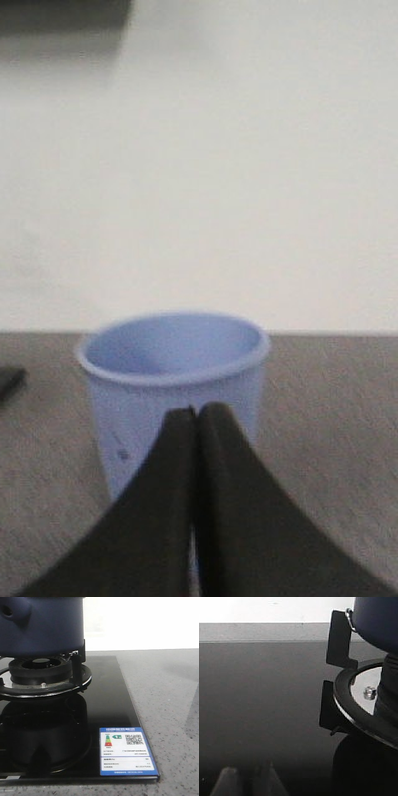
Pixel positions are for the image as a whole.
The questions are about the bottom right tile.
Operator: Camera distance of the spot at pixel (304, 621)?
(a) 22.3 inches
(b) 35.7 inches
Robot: (a)
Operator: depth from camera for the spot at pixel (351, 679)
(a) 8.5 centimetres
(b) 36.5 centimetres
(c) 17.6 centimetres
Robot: (b)
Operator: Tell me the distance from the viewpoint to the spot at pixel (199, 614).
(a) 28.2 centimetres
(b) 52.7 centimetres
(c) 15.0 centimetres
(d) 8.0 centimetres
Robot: (b)
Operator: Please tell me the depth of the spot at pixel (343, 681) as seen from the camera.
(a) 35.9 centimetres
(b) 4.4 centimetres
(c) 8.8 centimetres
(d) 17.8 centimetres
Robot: (a)
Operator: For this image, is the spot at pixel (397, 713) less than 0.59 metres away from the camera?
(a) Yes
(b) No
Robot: (a)
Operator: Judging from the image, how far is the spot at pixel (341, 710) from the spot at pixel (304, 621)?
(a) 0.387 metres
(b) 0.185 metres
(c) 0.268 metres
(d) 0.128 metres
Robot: (c)
